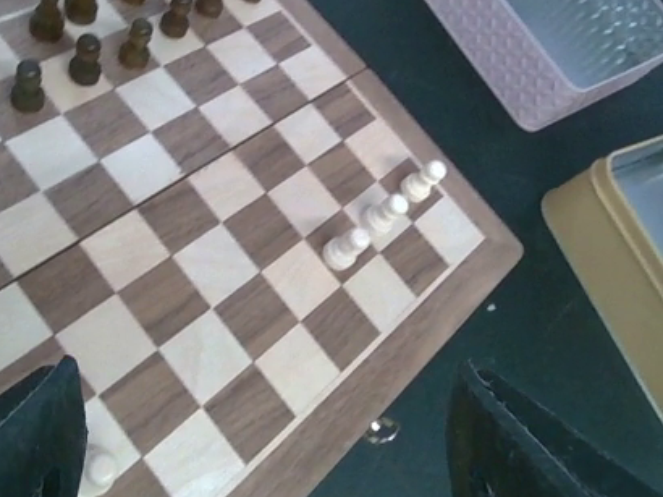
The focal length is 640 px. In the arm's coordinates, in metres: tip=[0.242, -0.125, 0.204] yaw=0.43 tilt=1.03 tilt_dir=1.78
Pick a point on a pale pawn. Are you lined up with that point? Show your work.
Pale pawn: pixel (346, 246)
Where the gripper would land, going straight down: (106, 495)
Error right in the picture: about 0.094 m
Error up in the picture: about 0.110 m
Picture right, in the arm's axes = (cos(yaw), sin(yaw)) = (cos(0.43), sin(0.43)) = (0.909, 0.417)
Picture up, in the arm's axes = (-sin(yaw), cos(yaw)) = (-0.417, 0.909)
Move = error right * picture right + error up * picture up = 0.094 * (0.909, 0.417) + 0.110 * (-0.417, 0.909) = (0.040, 0.139) m
New position = tip + move = (0.242, -0.125) + (0.040, 0.139) = (0.282, 0.014) m
Length of the move = sqrt(0.040^2 + 0.139^2) = 0.145 m
Lined up (within 0.02 m)? 0.145 >= 0.02, so no
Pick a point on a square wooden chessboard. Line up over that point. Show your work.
Square wooden chessboard: pixel (135, 227)
Where the gripper would land, going straight down: (106, 495)
Error right in the picture: about -0.004 m
Error up in the picture: about 0.110 m
Picture right, in the arm's axes = (cos(yaw), sin(yaw)) = (cos(0.43), sin(0.43)) = (0.909, 0.417)
Picture up, in the arm's axes = (-sin(yaw), cos(yaw)) = (-0.417, 0.909)
Move = error right * picture right + error up * picture up = -0.004 * (0.909, 0.417) + 0.110 * (-0.417, 0.909) = (-0.050, 0.098) m
New position = tip + move = (0.242, -0.125) + (-0.050, 0.098) = (0.192, -0.027) m
Length of the move = sqrt((-0.050)^2 + 0.098^2) = 0.110 m
Lined up to begin with (within 0.02 m)? 0.110 >= 0.02, so no
